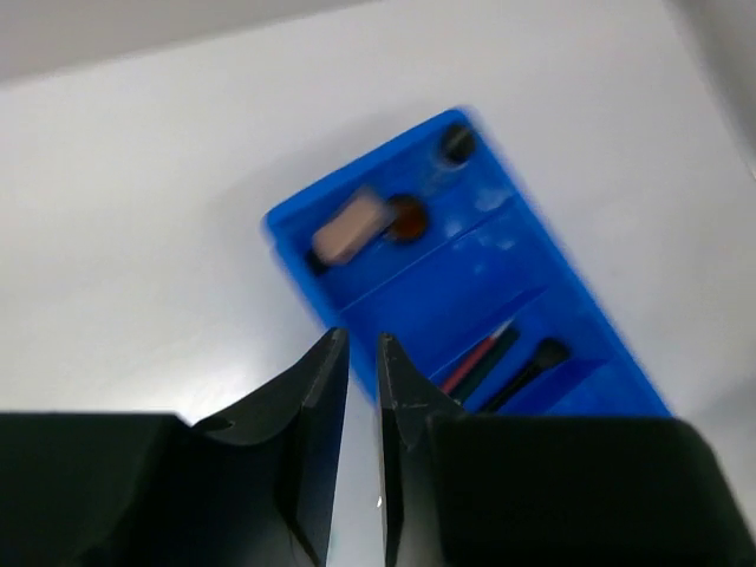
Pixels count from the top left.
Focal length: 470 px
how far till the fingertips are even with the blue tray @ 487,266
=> 0.224 m.
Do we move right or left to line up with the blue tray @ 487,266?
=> Right.
